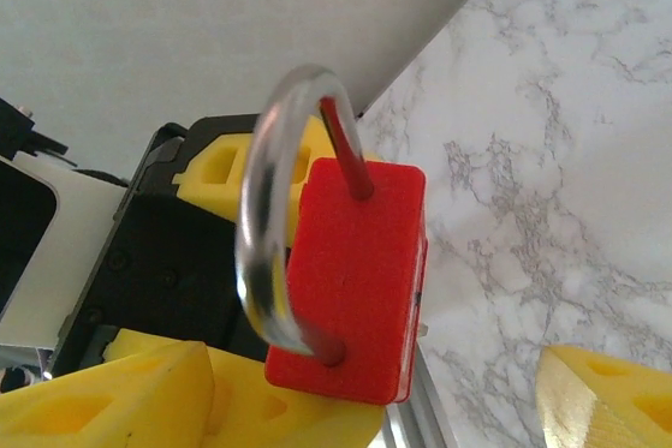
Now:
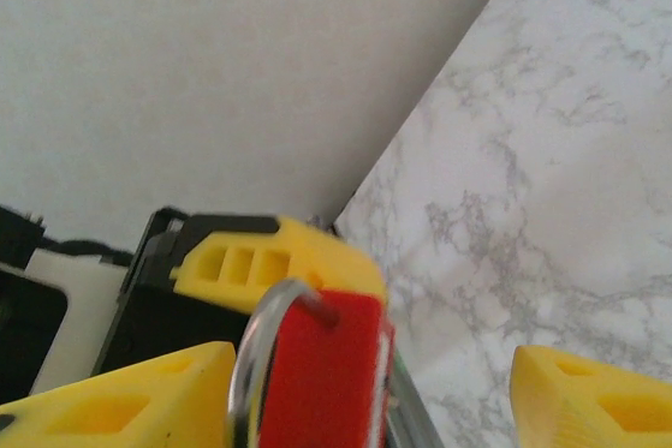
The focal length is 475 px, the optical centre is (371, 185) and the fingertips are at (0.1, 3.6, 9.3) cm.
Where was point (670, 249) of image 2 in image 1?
out of view
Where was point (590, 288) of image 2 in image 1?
[630, 271]
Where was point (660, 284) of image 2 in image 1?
out of view
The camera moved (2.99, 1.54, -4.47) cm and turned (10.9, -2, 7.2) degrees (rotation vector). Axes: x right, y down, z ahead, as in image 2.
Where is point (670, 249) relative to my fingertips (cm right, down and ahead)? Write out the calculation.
Same point in image 1: out of view, so can't triangulate
Depth ~ 27.9 cm
Right of the camera ~ 17.8 cm
Down from the camera ~ 3.8 cm
From the fingertips = (right, down, depth) - fingertips = (17.8, 3.8, 27.9) - (0.1, 3.6, 9.3) = (17.7, 0.2, 18.6) cm
Would the fingertips close on that exact spot? no
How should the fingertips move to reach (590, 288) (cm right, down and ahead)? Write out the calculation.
Same point in image 1: (630, 271)
Lens distortion: small
With the camera's turn undone = (630, 271) rotated by (-10.9, 2, -7.2) degrees = (681, 334)
Parallax in x = 681 - 590 = 91 px
Pixels from centre = 681 - 371 = 310 px
Depth = (focal length * move right - pixels from centre * move ahead) / parallax = (475 * 2.99 - 310 * (-4.47)) / 91 = (1420.25 - (-1385.7)) / 91 = 2805.95 / 91 = 30.8 cm
Right of the camera ~ 14.4 cm
Down from the camera ~ 6.8 cm
From the fingertips = (right, down, depth) - fingertips = (14.4, 6.8, 30.8) - (0.1, 3.6, 9.3) = (14.3, 3.2, 21.5) cm
Would the fingertips close on that exact spot? no
